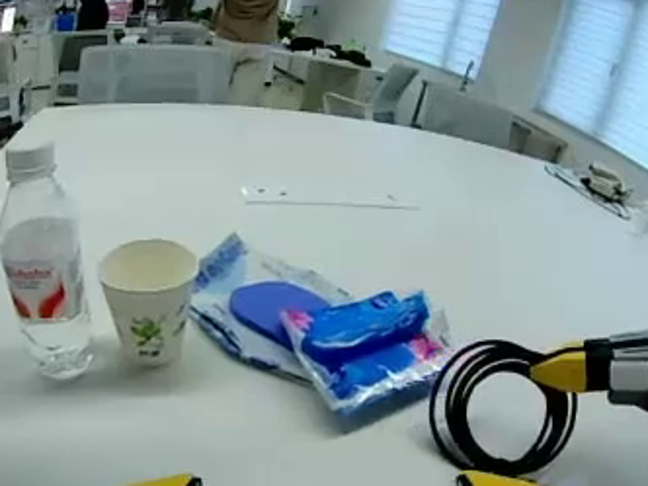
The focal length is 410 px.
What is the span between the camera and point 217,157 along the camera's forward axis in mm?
707

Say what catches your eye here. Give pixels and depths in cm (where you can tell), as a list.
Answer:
- thin flat strip [328,194]: 65.3 cm
- paper cup [149,295]: 24.7 cm
- black cable coil [500,403]
- clear water bottle [43,256]

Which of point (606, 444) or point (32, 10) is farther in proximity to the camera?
point (32, 10)

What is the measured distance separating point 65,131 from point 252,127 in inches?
16.55

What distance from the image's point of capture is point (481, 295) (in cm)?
48.8

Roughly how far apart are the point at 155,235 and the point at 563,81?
2960 mm

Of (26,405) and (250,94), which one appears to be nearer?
(26,405)

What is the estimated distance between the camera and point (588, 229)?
0.910 m

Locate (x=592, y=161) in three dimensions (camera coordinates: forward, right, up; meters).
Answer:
(2.256, 1.734, 0.596)

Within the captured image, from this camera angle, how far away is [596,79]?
217.8 cm

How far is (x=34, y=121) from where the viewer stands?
0.761m

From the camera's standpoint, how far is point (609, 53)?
2.051m

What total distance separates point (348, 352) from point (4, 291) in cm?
33.4

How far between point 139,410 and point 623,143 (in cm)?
280.0

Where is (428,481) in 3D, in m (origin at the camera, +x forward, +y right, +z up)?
(0.251, 0.075, -0.167)

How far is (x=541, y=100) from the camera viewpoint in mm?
2597

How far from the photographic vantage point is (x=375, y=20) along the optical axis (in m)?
4.371

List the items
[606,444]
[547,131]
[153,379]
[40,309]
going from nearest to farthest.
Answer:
[40,309], [153,379], [606,444], [547,131]
